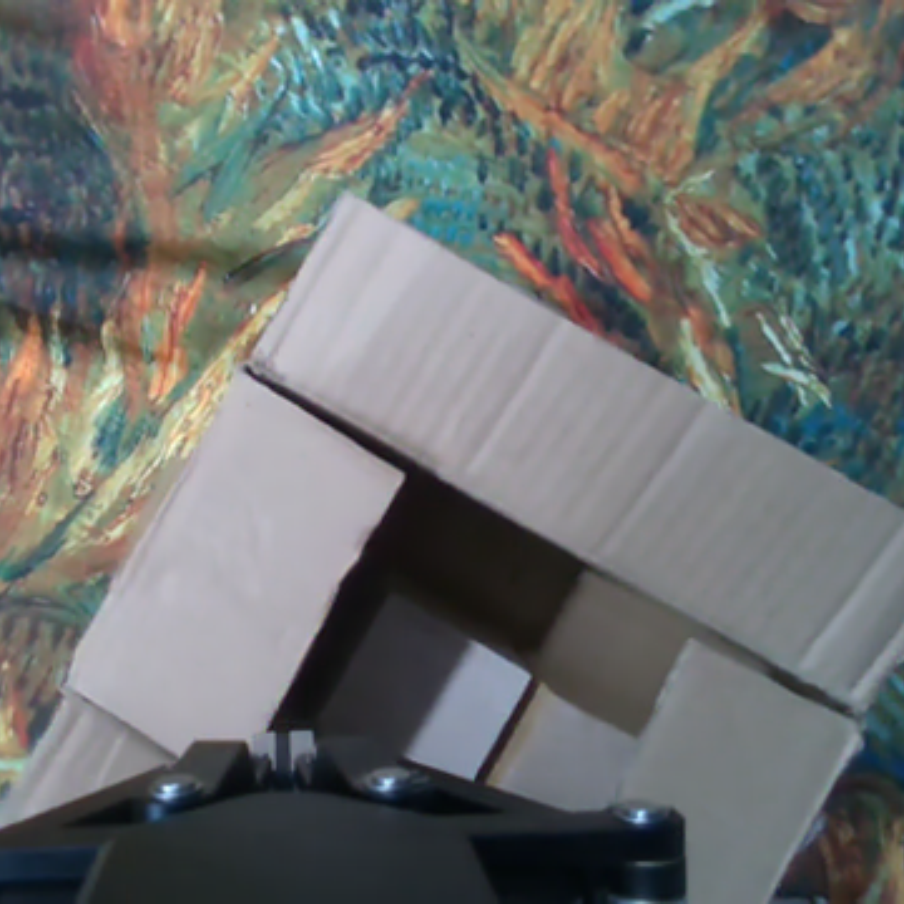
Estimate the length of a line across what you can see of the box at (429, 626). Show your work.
Physical size ~ 20.5 cm
Opposite edges: (177, 482), (796, 837)
Apparent size = sqrt((796 - 177)**2 + (837 - 482)**2) = 714 px
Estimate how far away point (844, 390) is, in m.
0.46
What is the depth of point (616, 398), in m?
0.31
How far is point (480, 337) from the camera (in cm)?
31.0
